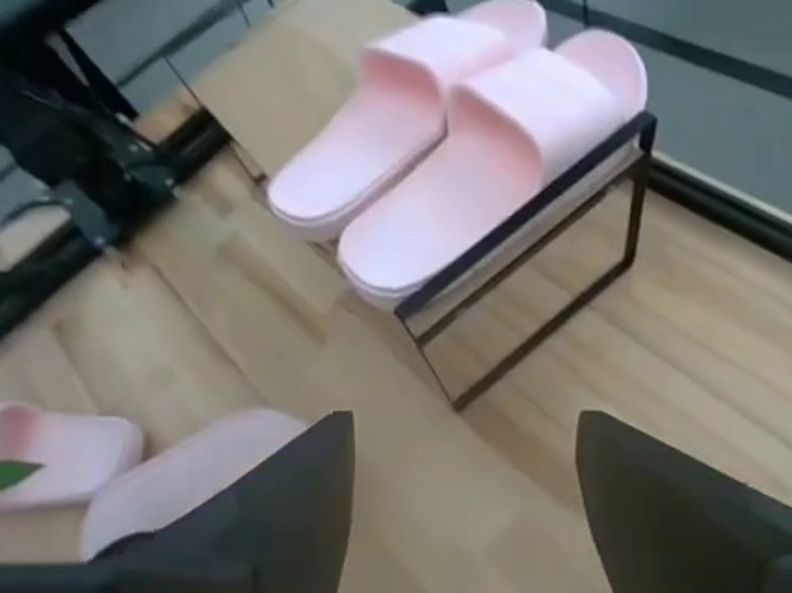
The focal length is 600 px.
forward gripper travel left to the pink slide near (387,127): 36.6cm.
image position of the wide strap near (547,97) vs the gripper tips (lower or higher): Higher.
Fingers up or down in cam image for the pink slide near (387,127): Up.
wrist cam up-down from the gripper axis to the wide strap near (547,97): Up 5.8cm.
